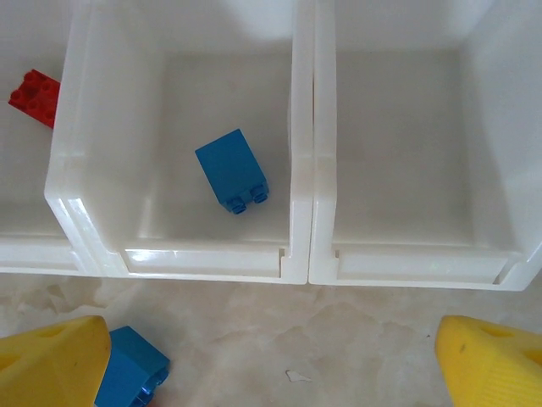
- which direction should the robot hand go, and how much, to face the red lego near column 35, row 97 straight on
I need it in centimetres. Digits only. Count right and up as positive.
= -17.0, +4.0
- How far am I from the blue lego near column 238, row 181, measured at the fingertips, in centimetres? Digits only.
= 12.3
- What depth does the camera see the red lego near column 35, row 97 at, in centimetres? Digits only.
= 23.7
